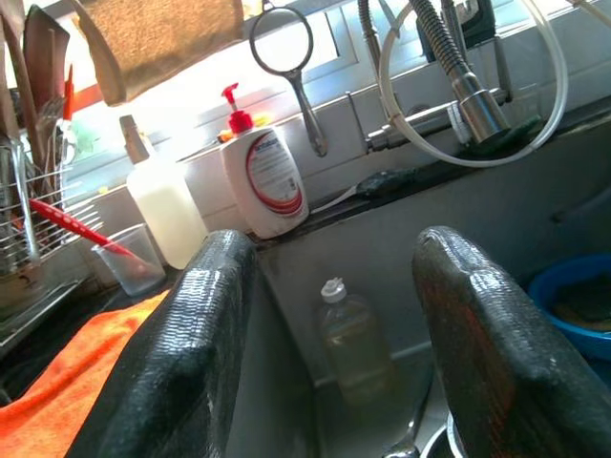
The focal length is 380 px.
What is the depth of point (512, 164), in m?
0.458
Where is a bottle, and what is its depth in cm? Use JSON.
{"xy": [352, 343], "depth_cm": 45.9}
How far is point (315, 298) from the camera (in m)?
0.496
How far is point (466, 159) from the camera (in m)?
0.456
